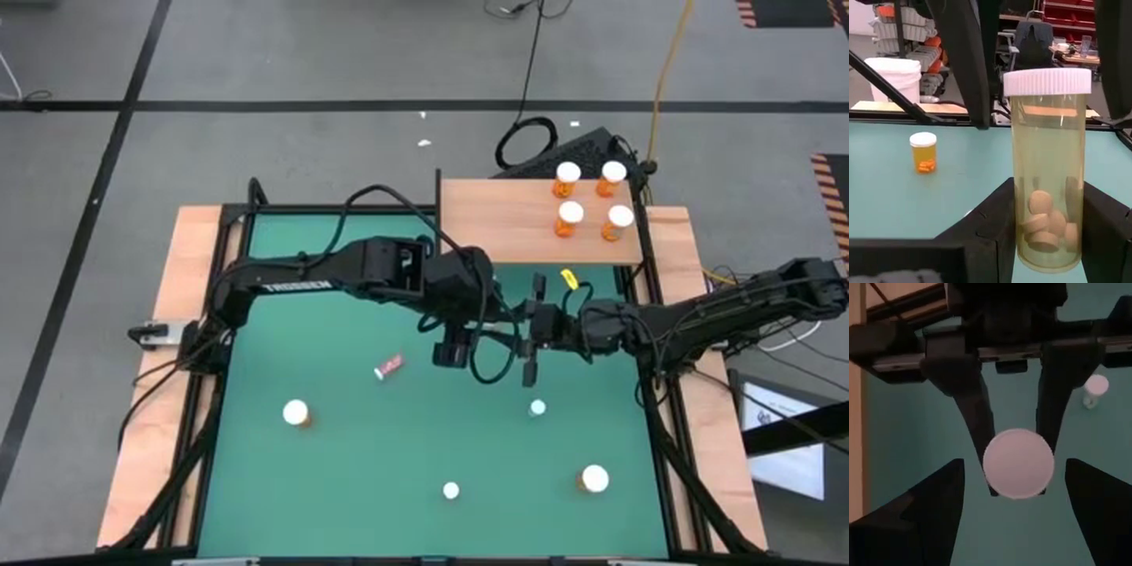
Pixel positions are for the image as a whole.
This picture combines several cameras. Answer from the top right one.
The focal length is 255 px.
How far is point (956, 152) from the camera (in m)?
0.54
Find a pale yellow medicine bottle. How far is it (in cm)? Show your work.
Position in the image: (1049, 173)
Edge pixels: (1013, 170), (1084, 170)
Apparent size = 1084 - 1013 = 71 px
Real size ≈ 2.2 cm
Depth = focal length × real size / apparent size = 255 × 2.2 / 71 = 7.9 cm
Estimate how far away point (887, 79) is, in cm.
208.0
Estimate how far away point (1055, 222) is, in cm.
7.8
